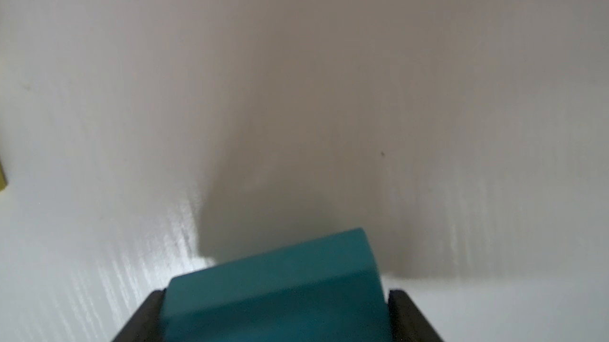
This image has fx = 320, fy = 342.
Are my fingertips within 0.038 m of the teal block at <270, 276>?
Yes
